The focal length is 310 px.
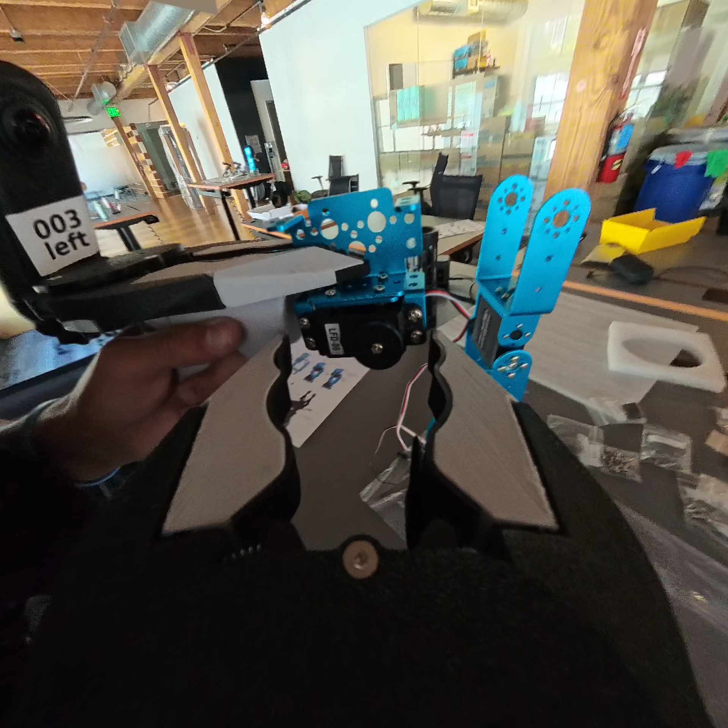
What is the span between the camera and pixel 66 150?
0.15 meters

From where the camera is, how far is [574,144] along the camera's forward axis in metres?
2.02

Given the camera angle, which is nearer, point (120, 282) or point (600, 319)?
point (120, 282)

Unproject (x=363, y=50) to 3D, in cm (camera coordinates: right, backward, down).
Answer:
(-1.4, -437.3, -448.2)

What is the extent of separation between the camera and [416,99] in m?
4.19

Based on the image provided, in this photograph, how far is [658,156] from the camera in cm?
284.3

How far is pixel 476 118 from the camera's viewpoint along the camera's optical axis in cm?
378.7

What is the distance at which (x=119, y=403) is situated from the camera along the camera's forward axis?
16.4 cm

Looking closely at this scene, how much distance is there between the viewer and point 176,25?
13.395ft

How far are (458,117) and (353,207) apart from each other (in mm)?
5048

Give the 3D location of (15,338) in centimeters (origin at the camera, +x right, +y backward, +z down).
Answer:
(-392.0, -343.8, -28.4)

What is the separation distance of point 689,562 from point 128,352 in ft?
1.49

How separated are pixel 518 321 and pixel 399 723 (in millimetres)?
179

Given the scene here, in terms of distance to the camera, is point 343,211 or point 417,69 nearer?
point 343,211

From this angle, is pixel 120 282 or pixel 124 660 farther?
pixel 120 282

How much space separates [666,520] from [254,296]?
414mm

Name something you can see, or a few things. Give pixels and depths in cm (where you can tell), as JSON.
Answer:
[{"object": "black servo", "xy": [360, 333], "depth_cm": 13.2}, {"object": "printed sheet", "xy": [323, 397], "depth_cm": 48.7}, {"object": "blue U-bracket", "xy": [516, 283]}]

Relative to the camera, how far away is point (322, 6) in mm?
4456
